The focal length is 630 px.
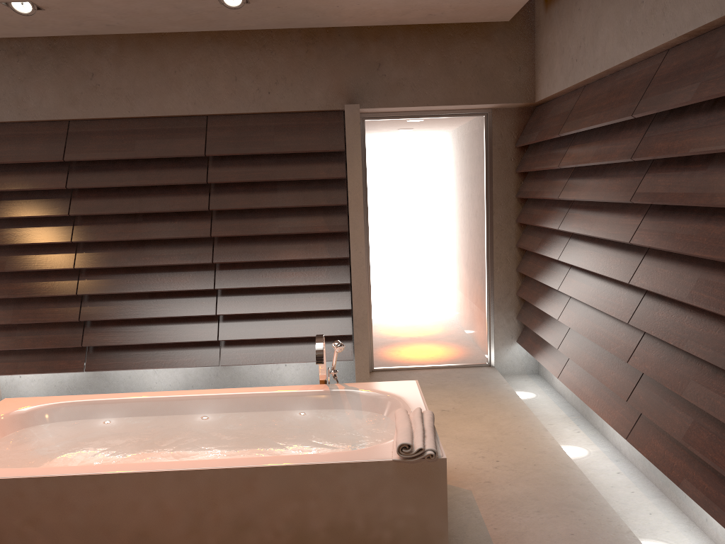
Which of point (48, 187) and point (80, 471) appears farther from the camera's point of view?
point (48, 187)

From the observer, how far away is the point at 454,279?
4913 mm

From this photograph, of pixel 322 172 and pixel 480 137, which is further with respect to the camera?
pixel 480 137

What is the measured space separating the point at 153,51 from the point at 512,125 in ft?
8.68

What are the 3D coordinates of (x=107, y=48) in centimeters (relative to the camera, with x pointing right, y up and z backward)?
(-176, 155, -435)

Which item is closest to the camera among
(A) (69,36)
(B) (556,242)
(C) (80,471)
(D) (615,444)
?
(C) (80,471)

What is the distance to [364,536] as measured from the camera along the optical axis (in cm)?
222

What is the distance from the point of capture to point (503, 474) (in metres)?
3.14

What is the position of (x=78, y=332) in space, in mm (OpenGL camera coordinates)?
(-2072, -441, -4576)

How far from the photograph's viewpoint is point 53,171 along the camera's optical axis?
4.44 metres

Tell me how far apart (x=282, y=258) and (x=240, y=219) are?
41 cm

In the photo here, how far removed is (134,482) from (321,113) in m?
3.04

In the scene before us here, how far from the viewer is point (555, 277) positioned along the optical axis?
4043 mm

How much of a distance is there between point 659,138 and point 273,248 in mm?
2693

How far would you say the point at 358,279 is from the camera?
4352 mm

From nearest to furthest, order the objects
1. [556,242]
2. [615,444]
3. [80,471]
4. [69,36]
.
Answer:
[80,471]
[615,444]
[556,242]
[69,36]

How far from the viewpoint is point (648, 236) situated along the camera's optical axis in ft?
9.00

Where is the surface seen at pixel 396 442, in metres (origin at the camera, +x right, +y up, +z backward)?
(0.12, -0.60, -2.23)

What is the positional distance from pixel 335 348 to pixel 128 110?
2559mm

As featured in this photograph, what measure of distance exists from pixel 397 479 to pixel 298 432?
634mm

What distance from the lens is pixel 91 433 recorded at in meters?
2.77

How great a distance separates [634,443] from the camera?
9.62ft

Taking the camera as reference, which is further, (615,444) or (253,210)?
(253,210)
